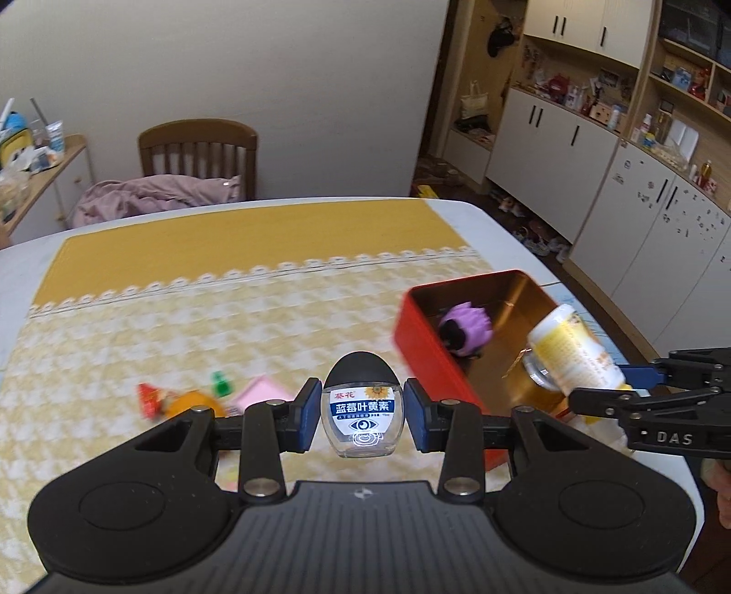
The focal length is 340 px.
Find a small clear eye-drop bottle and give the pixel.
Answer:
(362, 423)

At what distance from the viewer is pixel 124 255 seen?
0.408 metres

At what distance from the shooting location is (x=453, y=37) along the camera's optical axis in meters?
2.254

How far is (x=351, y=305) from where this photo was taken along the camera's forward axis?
0.400 m

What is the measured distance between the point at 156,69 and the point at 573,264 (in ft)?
7.816

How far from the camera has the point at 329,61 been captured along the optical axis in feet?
3.108

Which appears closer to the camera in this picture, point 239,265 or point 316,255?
point 239,265

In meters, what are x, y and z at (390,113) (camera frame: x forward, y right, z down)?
(1.166, 0.107, -0.734)

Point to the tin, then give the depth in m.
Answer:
[434,361], 0.293 m

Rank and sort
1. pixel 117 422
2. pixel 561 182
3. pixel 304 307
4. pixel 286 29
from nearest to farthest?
pixel 117 422, pixel 304 307, pixel 286 29, pixel 561 182

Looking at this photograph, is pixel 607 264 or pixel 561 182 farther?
pixel 561 182

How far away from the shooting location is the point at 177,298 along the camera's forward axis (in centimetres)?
36.6

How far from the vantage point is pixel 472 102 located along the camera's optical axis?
2.576 m

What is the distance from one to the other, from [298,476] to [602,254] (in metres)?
2.131

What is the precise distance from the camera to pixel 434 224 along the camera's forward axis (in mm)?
570

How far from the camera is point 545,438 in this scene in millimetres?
79

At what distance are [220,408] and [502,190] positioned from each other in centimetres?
277.6

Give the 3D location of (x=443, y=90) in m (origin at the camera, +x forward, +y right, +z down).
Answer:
(2.612, 0.736, -1.947)

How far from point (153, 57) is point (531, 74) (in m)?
2.509
